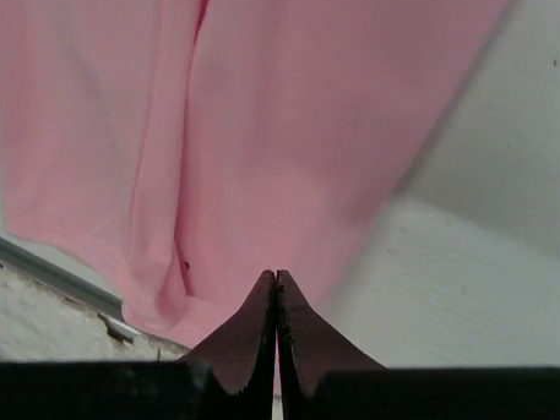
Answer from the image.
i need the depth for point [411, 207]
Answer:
~19.0 centimeters.
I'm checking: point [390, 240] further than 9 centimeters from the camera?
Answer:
Yes.
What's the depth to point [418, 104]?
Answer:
~17.0 centimeters.
